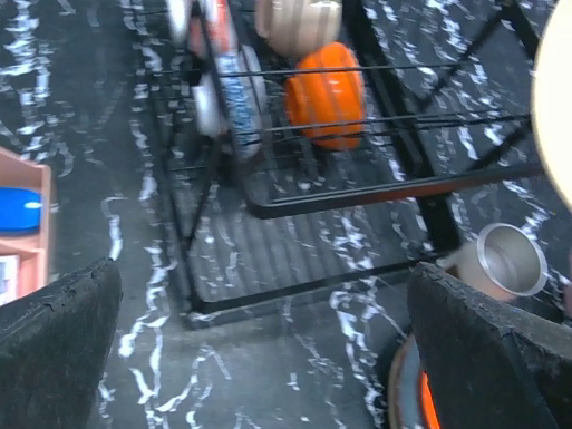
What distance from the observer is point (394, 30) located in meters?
0.71

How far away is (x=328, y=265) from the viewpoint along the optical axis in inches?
20.68

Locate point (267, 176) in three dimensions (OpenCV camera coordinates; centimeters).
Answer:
(-2.2, -4.3, 54.8)

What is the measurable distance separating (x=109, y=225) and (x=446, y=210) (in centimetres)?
35.2

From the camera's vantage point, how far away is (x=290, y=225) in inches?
20.90

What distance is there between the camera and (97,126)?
1.678 ft

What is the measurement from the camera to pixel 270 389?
0.45m

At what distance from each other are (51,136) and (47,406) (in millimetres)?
453

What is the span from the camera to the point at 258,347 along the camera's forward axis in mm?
466

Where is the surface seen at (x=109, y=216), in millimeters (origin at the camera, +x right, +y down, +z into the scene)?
(-176, 2, 476)

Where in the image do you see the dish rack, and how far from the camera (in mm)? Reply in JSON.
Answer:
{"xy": [387, 189], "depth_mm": 289}

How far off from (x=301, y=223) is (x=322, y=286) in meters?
0.08

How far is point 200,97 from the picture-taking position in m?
0.47

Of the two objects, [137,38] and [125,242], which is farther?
[137,38]

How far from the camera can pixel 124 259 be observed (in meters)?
0.46

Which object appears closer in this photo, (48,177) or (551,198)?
(48,177)

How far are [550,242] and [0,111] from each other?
0.67 m

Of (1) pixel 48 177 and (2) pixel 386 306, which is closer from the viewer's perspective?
(1) pixel 48 177
